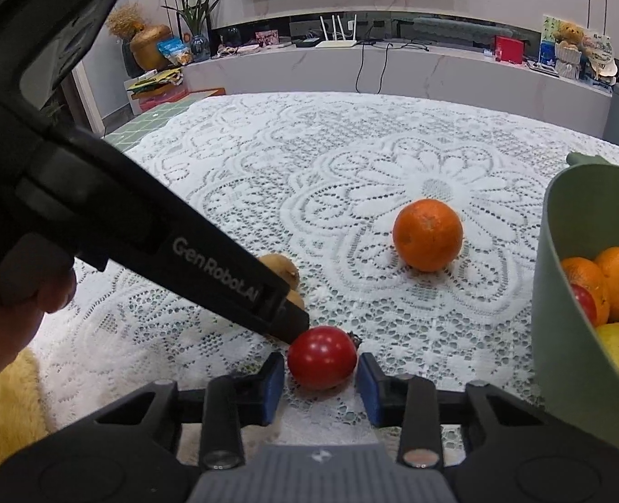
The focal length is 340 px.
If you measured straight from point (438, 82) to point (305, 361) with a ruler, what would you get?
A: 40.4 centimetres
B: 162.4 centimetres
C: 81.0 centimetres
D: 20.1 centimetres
B
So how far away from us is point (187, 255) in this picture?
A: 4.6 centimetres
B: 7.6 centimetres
B
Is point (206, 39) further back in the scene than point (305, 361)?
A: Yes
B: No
A
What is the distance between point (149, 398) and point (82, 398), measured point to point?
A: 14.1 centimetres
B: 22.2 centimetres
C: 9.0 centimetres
A
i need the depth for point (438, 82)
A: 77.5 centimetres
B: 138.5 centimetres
B
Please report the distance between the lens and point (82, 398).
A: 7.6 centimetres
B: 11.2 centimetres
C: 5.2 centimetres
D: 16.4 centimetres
D
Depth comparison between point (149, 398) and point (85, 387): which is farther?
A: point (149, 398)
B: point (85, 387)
B
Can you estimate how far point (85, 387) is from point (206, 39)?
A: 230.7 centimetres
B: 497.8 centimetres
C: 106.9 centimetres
A
